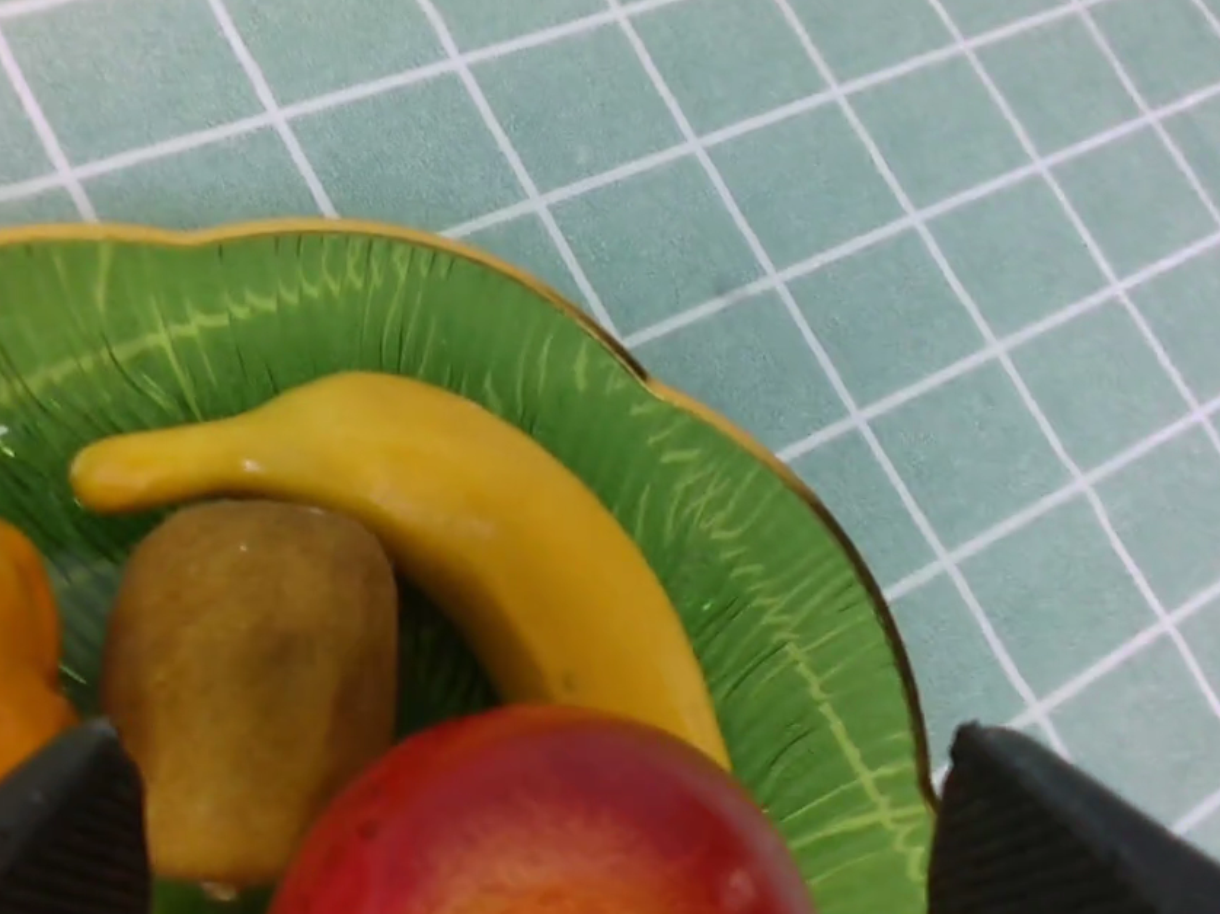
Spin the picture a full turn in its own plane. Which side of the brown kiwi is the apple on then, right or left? right
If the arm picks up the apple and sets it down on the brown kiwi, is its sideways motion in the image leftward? yes
